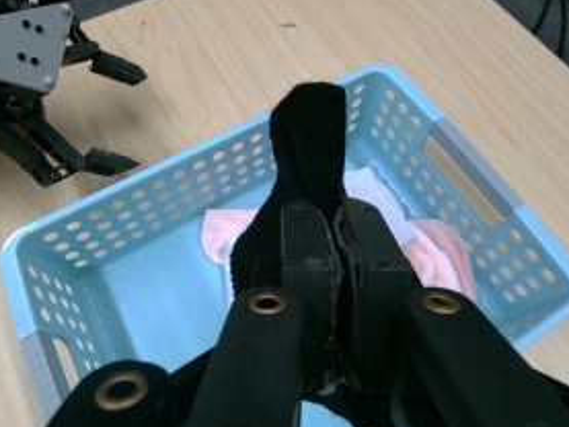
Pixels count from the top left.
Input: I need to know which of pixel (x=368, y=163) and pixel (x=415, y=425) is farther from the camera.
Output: Pixel (x=368, y=163).
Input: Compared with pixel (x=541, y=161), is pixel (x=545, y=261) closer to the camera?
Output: Yes.
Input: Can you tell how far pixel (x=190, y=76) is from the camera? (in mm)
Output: 432 millimetres.
